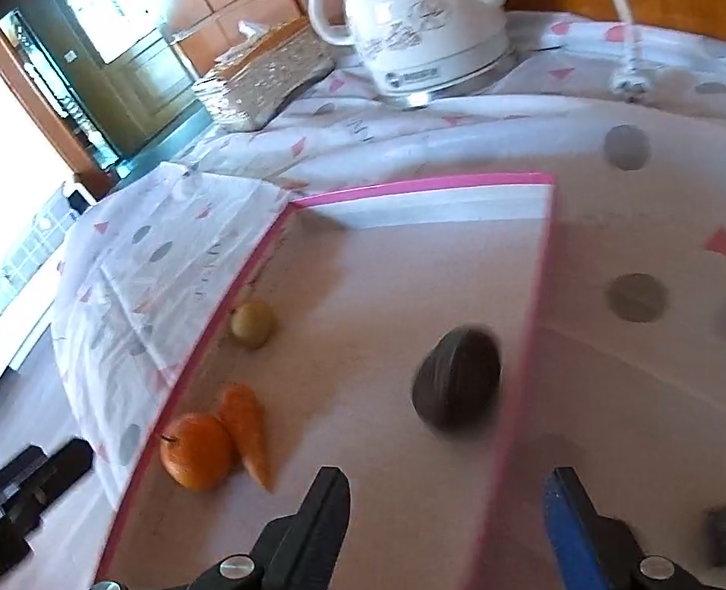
1. whats closer to the camera the spot at (353, 244) or the spot at (514, 427)
the spot at (514, 427)
2. Say which is more distant from the camera: the spot at (554, 562) or the spot at (635, 120).
the spot at (635, 120)
3. Is distance camera to the spot at (376, 388) smaller than 18 centimetres?
no
4. Compute the depth of the spot at (386, 291) in camera coordinates. Measure in cm. A rough figure will do. Write numbers in words.
twenty-six centimetres
5. How far is the spot at (353, 244) located from the spot at (386, 291) (cm)? A rough figure will do. Write numbers in words.
six centimetres
6. How far back from the lens is the spot at (273, 42) (cm)? A rough figure will do. Write numbers in words.
fifty-seven centimetres
